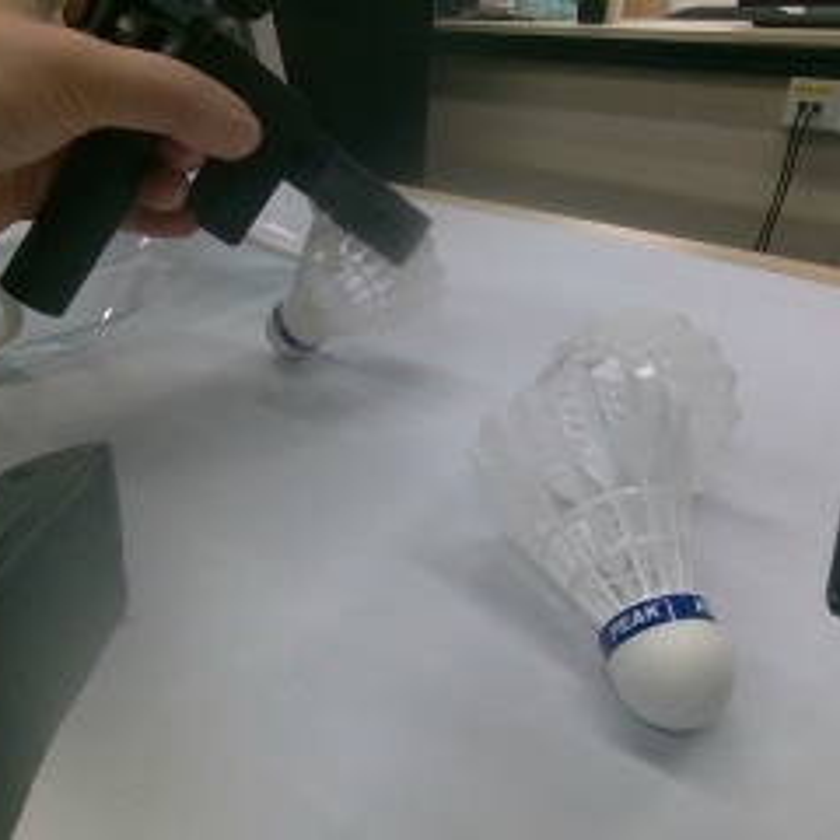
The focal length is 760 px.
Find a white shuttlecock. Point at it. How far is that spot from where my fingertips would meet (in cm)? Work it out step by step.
Where the fingertips would meet: pixel (469, 463), depth ~ 11.2 cm
White shuttlecock: pixel (355, 292), depth ~ 29.9 cm
Forward = object depth - fingertip depth = 29.9 - 11.2 = 18.7 cm
Right of the fingertips ~ -3.0 cm
Down from the fingertips ~ -5.6 cm
Straight-line distance = sqrt(forward**2 + right**2 + down**2) = sqrt(18.7**2 + (-3.0)**2 + (-5.6)**2) = 19.7 cm
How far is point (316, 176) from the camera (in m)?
0.24
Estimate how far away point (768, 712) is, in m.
0.17
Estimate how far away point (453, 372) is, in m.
0.32
